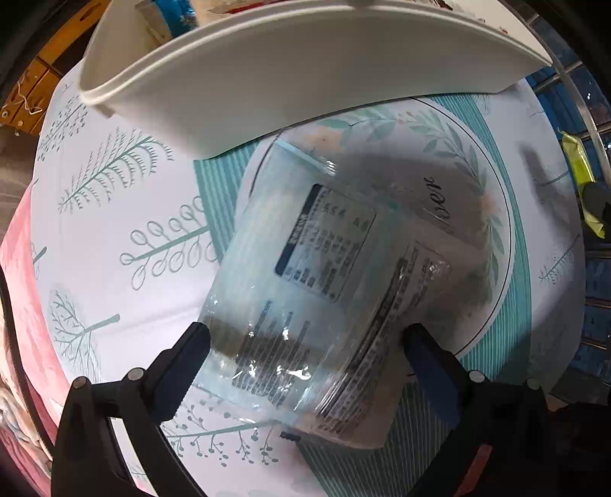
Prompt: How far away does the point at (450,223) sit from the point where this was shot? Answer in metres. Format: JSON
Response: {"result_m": 0.122}

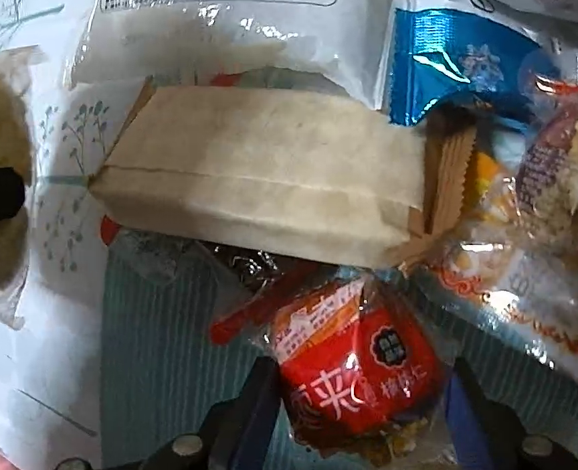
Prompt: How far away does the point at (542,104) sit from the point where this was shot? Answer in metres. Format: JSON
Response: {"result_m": 0.102}

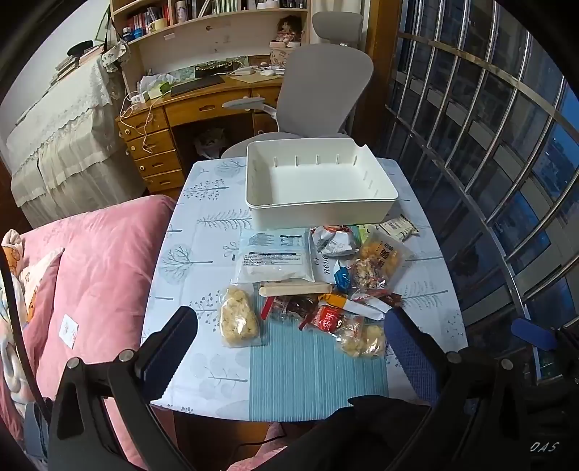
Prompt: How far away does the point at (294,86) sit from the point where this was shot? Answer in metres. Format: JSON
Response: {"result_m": 0.854}

